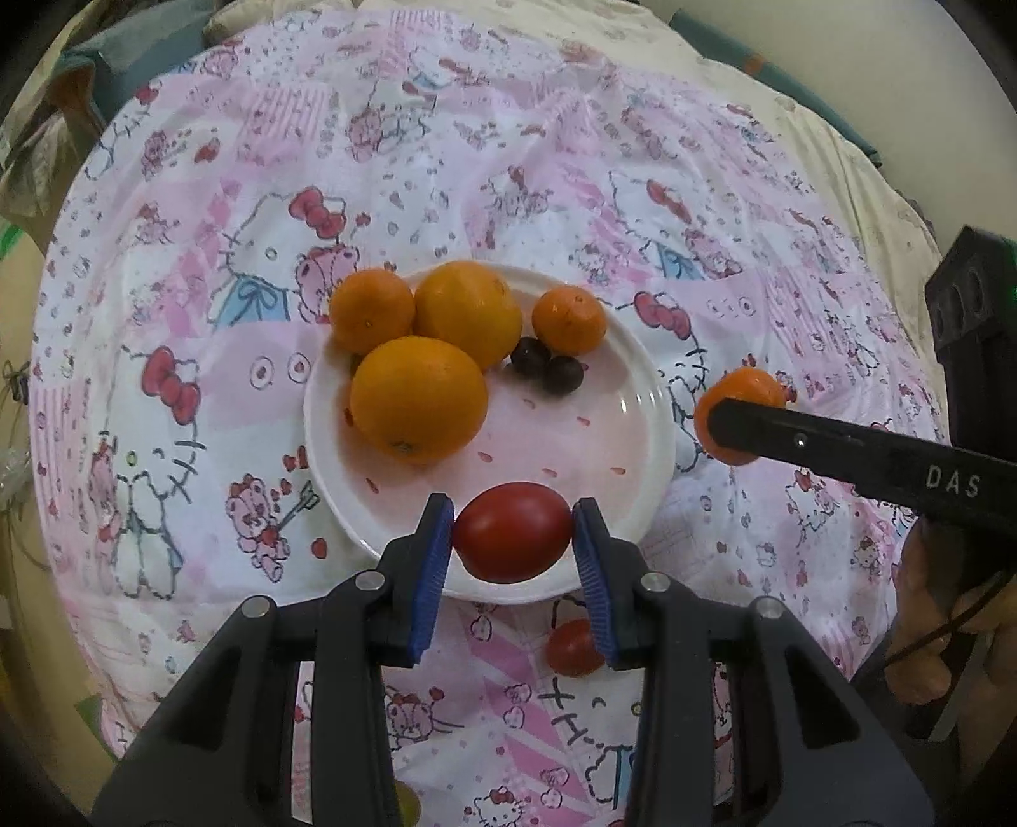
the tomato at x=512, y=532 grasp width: 0.037 metres.
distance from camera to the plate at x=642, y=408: 0.224 metres.
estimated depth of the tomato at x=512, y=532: 0.109 metres.
